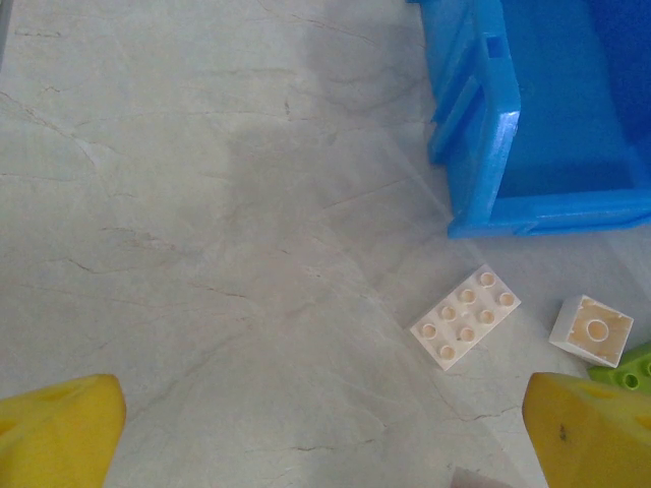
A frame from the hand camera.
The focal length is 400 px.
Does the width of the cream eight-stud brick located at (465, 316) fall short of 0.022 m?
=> no
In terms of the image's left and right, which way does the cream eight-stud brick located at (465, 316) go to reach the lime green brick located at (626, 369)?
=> right
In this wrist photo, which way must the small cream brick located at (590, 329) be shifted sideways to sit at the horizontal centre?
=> left
